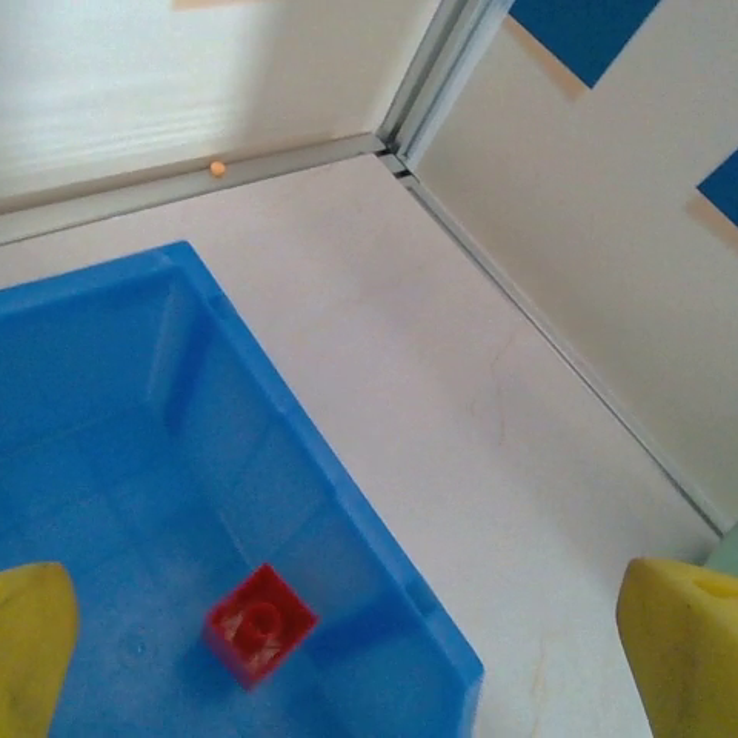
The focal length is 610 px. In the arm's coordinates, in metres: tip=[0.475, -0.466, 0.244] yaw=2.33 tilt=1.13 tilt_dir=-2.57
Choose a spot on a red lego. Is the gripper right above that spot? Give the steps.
Red lego: at (260, 623)
Going straight down, the gripper lands at: (161, 737)
Offset right in the picture ≈ 0.029 m
Offset up in the picture ≈ 0.038 m
Picture right, in the arm's axes = (cos(yaw), sin(yaw)) = (cos(2.33), sin(2.33)) = (-0.688, 0.725)
Picture up, in the arm's axes = (-sin(yaw), cos(yaw)) = (-0.725, -0.688)
Move = offset right · picture right + offset up · picture up = 0.029 · (-0.688, 0.725) + 0.038 · (-0.725, -0.688) = (-0.048, -0.005) m
Target = tip + move = (0.475, -0.466) + (-0.048, -0.005) = (0.427, -0.471) m
Length of the move = √((-0.048)² + (-0.005)²) = 0.048 m
Lined up (within 0.02 m)? 0.048 ≥ 0.02, so no
